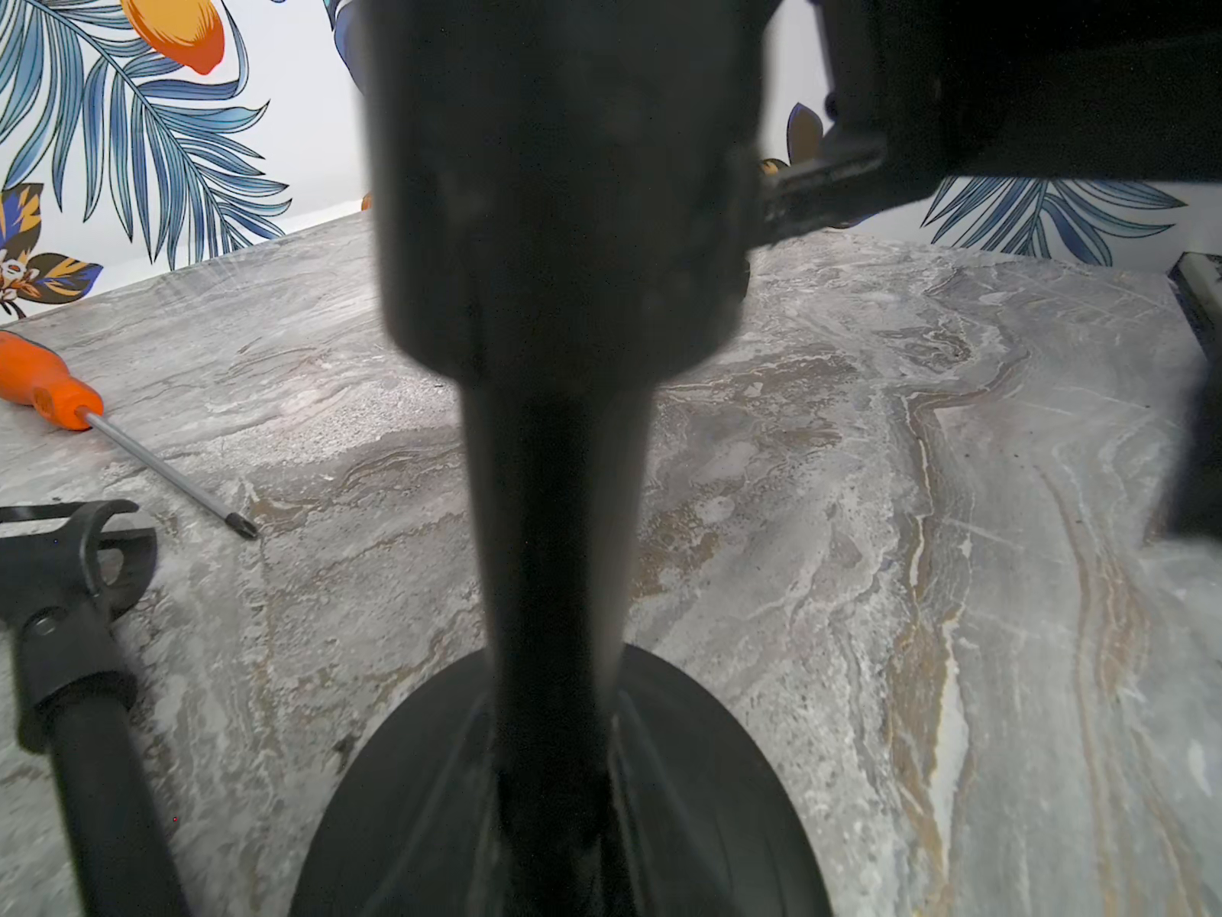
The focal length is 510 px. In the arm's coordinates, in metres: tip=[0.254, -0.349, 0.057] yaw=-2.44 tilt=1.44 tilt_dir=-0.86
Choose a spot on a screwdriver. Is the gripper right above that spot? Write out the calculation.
Screwdriver: at (26, 374)
Spot straight below the gripper: (567, 839)
Gap right in the image ≈ -0.278 m
Gap up in the image ≈ 0.185 m
Image right, in the arm's axes = (cos(yaw), sin(yaw)) = (cos(-2.44), sin(-2.44)) = (-0.764, -0.645)
Image up, in the arm's axes = (-sin(yaw), cos(yaw)) = (0.645, -0.764)
Move = gap right × image right + gap up × image up = -0.278 × (-0.764, -0.645) + 0.185 × (0.645, -0.764) = (0.332, 0.038) m
New position = tip + move = (0.254, -0.349) + (0.332, 0.038) = (0.586, -0.311) m
Distance to move = √(0.332² + 0.038²) = 0.334 m
Lined up (within 0.02 m)? 0.334 ≥ 0.02, so no
